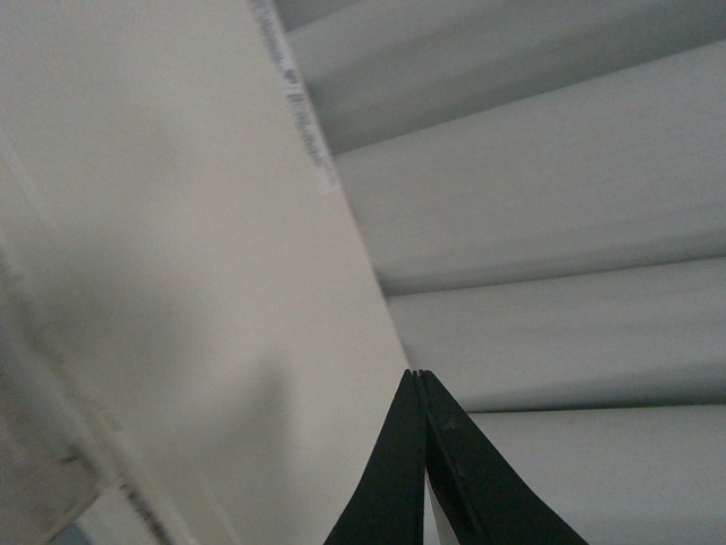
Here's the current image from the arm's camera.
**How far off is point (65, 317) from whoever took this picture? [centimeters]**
approximately 11.0 cm

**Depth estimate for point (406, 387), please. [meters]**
approximately 0.091 m

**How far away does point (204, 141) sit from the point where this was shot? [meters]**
approximately 0.173 m

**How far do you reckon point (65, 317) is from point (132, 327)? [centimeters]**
approximately 1.9 cm

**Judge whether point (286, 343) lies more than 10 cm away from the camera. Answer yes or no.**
yes

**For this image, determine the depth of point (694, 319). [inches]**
approximately 9.7 in

